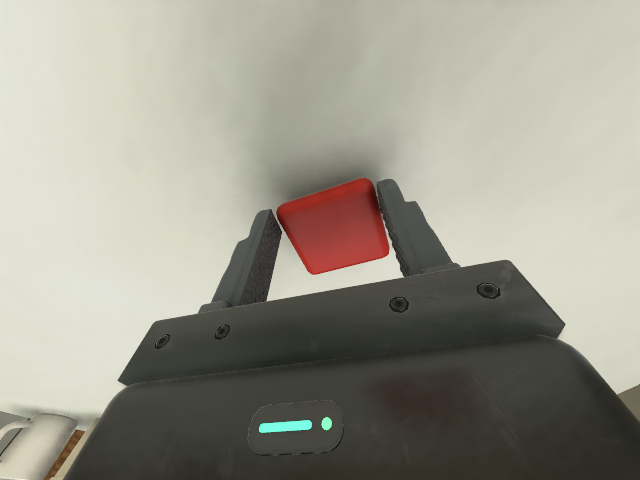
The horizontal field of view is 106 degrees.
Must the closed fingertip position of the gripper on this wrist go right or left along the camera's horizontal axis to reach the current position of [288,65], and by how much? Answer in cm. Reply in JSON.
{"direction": "left", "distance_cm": 2.0}

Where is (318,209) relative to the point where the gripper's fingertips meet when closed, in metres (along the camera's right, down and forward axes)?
(-0.004, 0.001, -0.006)

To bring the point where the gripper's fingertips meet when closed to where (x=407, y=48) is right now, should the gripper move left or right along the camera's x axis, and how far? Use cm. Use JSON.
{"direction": "right", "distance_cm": 4.1}

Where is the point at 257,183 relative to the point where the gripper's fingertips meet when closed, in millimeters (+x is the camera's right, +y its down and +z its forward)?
(-48, -20, 17)

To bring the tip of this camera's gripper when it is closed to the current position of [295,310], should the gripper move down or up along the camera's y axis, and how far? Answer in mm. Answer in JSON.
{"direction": "down", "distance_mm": 40}

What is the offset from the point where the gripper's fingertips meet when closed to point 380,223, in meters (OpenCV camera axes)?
(0.036, 0.009, 0.003)

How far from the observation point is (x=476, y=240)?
199mm

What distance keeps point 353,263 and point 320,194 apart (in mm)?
59

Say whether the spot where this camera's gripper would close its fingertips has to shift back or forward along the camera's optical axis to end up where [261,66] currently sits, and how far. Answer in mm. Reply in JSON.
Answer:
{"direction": "back", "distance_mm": 25}

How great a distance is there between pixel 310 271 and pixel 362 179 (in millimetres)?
79

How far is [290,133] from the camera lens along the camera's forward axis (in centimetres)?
14.9

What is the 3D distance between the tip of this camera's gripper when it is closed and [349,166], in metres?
0.034

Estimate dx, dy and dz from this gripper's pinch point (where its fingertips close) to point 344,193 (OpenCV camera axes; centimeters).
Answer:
(1.1, -0.8, -1.1)

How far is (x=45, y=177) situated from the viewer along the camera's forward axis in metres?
0.169

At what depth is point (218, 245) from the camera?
0.676ft

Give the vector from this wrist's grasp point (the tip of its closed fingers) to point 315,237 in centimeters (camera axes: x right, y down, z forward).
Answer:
(-0.7, 1.8, 0.8)

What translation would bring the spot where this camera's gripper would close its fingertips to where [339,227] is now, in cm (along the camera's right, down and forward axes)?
(0.9, 1.2, 0.3)

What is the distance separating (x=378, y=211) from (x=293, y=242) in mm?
60

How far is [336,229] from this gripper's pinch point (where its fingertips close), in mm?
15

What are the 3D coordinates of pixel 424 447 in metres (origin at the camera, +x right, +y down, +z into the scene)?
(0.017, 0.034, 0.039)
